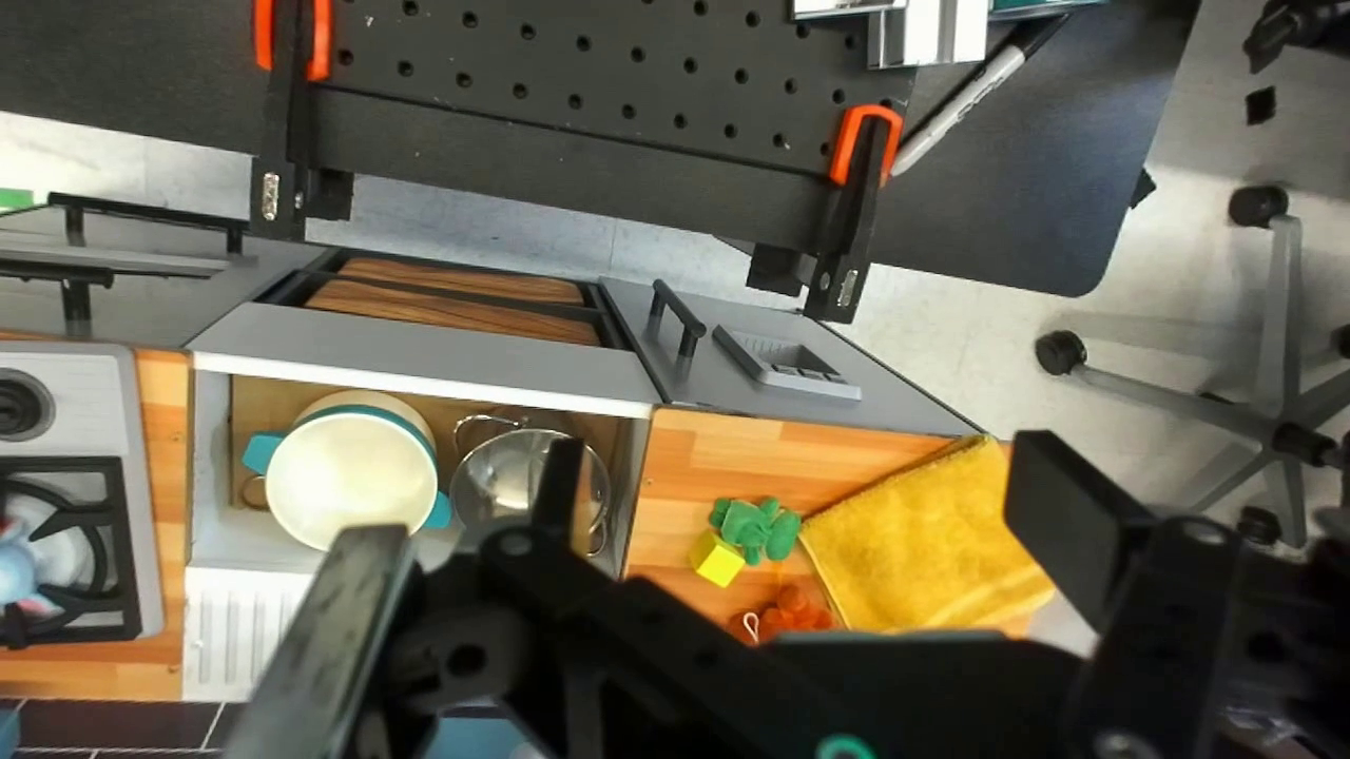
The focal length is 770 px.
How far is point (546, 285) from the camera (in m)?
1.027
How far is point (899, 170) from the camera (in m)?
0.389
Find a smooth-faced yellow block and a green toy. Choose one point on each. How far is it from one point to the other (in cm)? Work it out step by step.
Smooth-faced yellow block: pixel (714, 557), depth: about 62.8 cm
Green toy: pixel (762, 528), depth: about 62.6 cm
Offset across the image: about 4.5 cm
Depth offset = 62.8 - 62.6 = 0.2 cm
Straight-line distance = sqrt(offset across the image^2 + depth offset^2) = sqrt(4.5^2 + 0.2^2) = 4.5 cm
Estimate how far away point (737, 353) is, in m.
0.754
